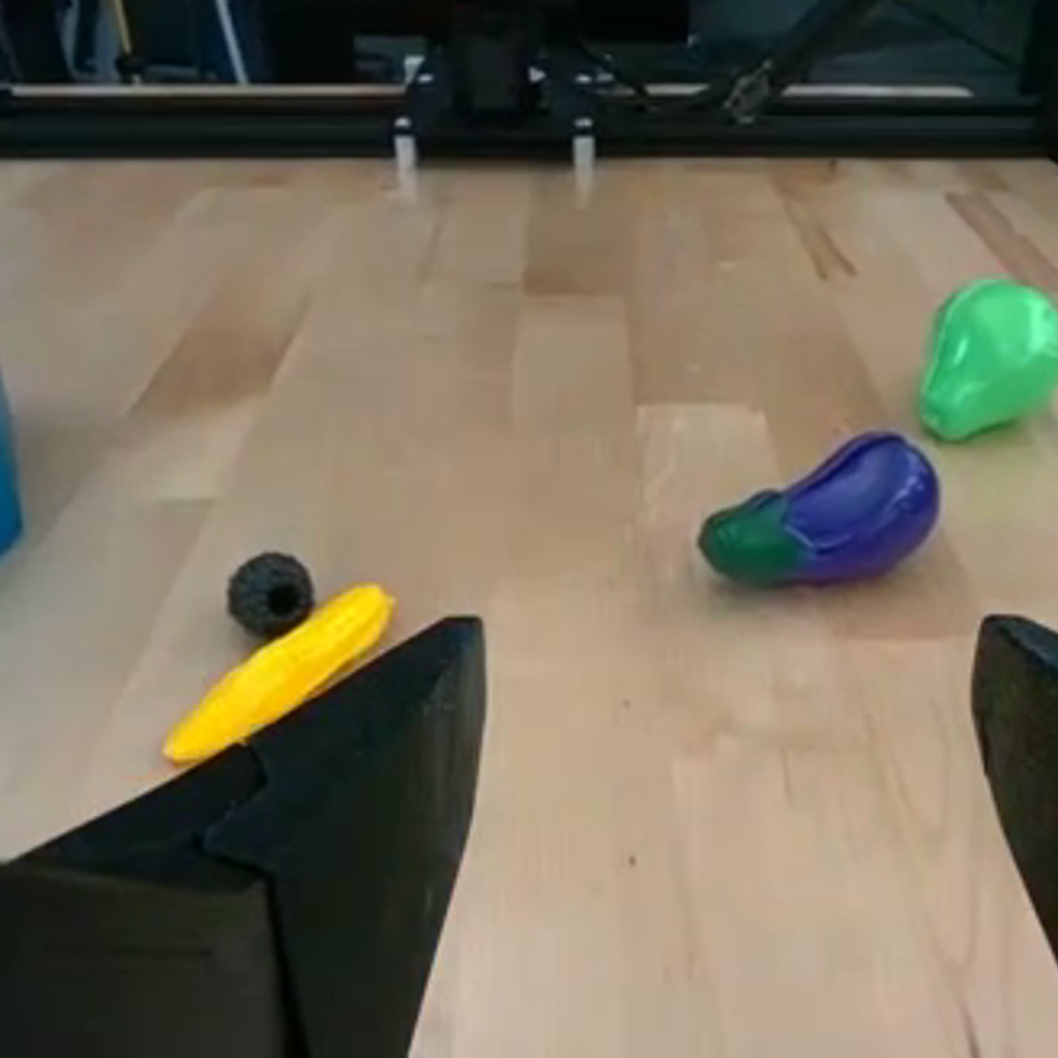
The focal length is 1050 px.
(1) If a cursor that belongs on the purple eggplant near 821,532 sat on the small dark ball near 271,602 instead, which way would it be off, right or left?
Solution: left
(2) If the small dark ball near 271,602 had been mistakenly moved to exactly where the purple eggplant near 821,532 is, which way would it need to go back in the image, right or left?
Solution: left
